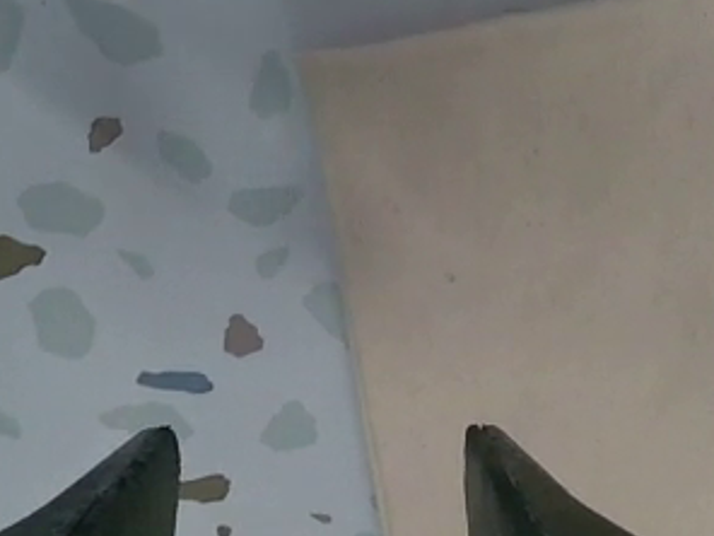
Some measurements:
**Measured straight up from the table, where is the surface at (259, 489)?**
0.0 centimetres.

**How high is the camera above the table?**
15.2 centimetres.

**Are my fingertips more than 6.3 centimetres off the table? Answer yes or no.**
No.

